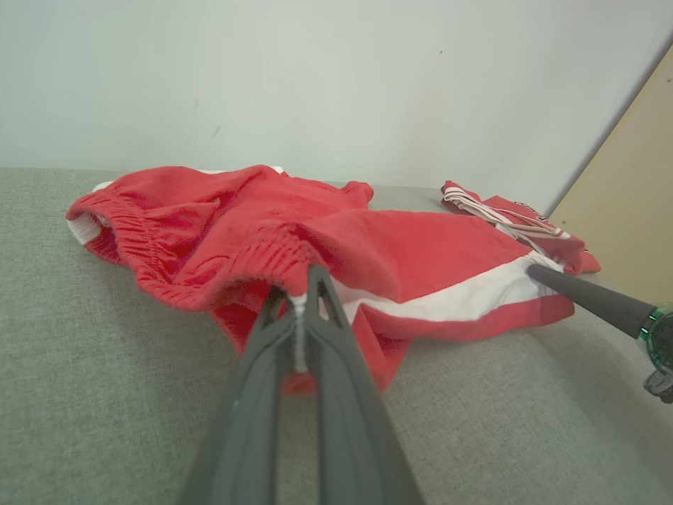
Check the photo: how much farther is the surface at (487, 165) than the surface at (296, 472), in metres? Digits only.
0.812
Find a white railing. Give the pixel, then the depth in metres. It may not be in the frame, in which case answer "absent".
absent
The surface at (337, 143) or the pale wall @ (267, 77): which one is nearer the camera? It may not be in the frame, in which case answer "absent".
pale wall @ (267, 77)
